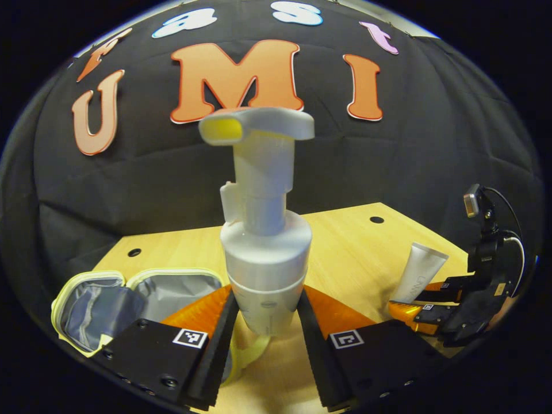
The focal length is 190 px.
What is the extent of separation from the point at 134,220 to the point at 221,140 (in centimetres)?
69.8

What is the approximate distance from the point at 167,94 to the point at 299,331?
713mm

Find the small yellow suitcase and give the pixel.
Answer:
[91, 304]

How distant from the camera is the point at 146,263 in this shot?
0.434 meters

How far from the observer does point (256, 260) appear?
3.03 inches

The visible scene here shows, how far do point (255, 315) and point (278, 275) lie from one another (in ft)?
0.198

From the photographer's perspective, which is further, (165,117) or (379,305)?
(165,117)

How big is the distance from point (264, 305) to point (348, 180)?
2.167ft

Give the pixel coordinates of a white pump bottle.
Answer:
(265, 241)

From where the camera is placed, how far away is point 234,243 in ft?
0.277

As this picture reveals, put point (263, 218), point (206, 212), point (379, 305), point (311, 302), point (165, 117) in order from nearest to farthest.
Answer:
point (263, 218) < point (311, 302) < point (379, 305) < point (165, 117) < point (206, 212)

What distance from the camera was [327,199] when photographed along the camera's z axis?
67.7 cm

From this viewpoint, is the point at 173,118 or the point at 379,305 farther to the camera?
the point at 173,118

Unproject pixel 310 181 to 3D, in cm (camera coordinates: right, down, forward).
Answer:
(11.8, -10.0, 61.8)

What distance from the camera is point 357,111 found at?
52.7 cm

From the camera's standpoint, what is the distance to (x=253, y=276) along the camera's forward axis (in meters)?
0.082

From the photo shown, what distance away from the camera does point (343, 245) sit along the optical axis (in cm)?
48.7

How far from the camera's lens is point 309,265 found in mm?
424

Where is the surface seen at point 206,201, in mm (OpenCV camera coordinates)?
(-230, -21, 574)
